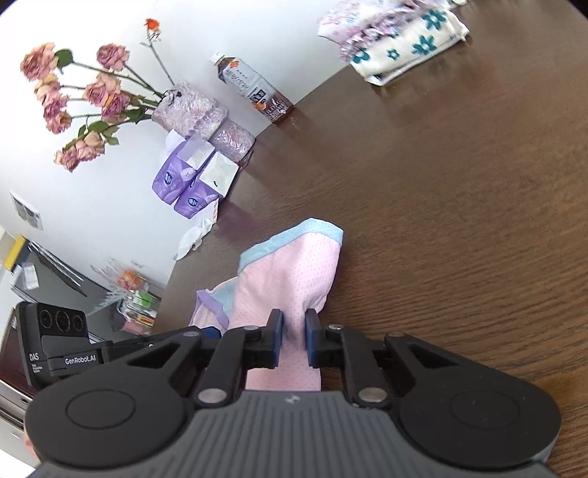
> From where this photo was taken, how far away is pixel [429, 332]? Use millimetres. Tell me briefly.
Relative to the camera, pixel [429, 332] sits at a depth of 125 millimetres.
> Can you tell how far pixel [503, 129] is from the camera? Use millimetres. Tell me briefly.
From the viewpoint of this photo, pixel [503, 129] is 138 millimetres away.
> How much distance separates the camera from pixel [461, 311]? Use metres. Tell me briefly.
Pixel [461, 311] is at a depth of 0.117 metres.
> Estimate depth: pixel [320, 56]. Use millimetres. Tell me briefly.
Pixel [320, 56] appears at a camera distance of 464 millimetres.
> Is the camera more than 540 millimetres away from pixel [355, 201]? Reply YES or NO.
NO
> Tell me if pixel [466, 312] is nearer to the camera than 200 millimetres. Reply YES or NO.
YES
